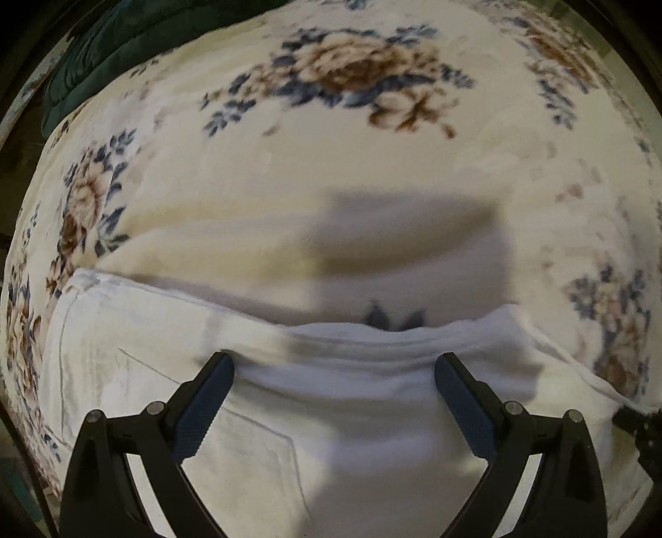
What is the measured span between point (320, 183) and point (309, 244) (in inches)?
1.59

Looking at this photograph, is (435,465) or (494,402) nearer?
(494,402)

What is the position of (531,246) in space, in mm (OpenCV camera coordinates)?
(135, -24, 133)

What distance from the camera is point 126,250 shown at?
151 millimetres

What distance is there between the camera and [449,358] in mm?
98

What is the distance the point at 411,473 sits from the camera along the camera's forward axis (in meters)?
0.09

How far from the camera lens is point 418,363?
0.11m

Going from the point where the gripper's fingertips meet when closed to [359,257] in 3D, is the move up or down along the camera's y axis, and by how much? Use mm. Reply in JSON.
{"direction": "up", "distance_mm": 48}

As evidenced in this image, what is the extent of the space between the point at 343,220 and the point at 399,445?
124 millimetres

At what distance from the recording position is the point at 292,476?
0.323 ft

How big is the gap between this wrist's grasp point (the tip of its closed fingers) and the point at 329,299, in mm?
26

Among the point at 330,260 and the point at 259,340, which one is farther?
the point at 330,260

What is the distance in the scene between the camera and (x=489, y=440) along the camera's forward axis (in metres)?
0.06

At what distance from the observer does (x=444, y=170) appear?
0.15m

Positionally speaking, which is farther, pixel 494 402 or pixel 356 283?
pixel 356 283

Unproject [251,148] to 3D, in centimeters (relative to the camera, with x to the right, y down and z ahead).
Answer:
(-5.8, -9.5, 15.9)

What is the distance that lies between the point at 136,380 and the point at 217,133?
0.19 metres

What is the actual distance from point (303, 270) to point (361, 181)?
0.07 meters

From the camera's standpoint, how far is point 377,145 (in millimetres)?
153

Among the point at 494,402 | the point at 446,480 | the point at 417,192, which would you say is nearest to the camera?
the point at 494,402

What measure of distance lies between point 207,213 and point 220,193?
1.6cm

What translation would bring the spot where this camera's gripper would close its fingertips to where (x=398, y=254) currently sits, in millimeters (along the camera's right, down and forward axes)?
(37, -50, 9)

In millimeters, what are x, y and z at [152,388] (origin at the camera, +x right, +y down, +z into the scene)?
(-109, 66, 116)

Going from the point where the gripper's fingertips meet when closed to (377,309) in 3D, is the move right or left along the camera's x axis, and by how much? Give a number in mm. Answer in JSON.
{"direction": "right", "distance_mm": 24}

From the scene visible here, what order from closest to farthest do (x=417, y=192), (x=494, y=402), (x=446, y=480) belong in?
(x=494, y=402)
(x=446, y=480)
(x=417, y=192)

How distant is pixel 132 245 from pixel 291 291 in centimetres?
13.7

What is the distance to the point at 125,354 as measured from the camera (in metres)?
0.12
